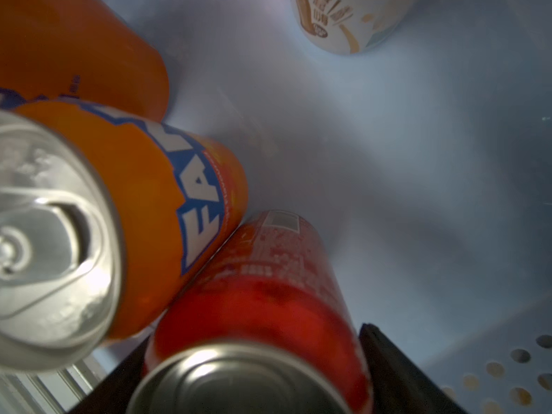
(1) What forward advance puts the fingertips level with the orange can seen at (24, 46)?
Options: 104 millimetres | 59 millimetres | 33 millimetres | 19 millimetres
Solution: 19 millimetres
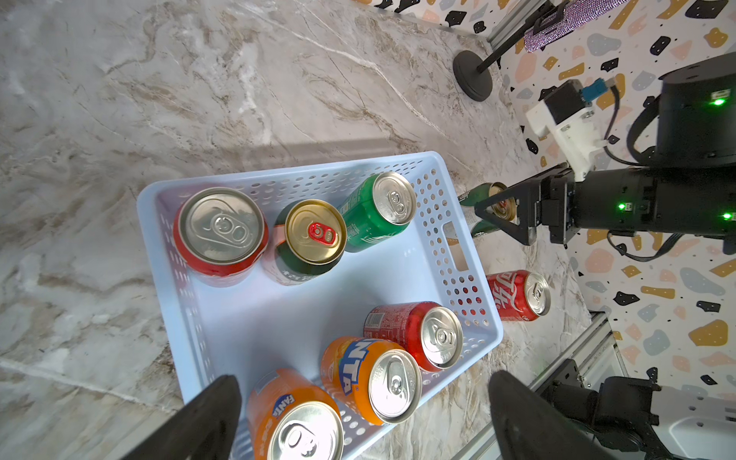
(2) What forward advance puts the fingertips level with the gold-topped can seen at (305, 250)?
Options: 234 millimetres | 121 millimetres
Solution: 121 millimetres
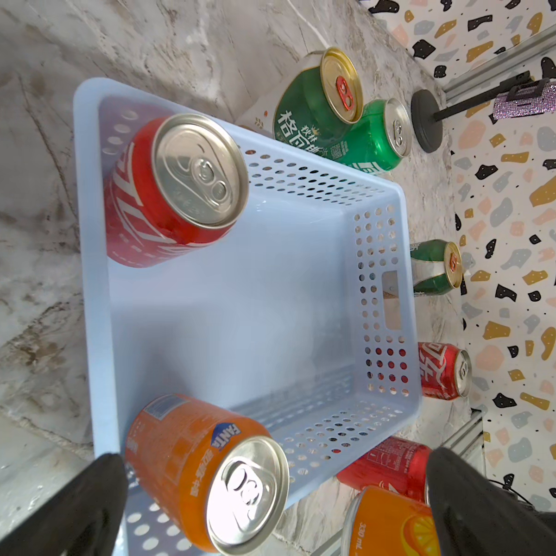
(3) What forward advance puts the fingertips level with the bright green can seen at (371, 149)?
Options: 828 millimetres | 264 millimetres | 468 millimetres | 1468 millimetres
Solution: 264 millimetres
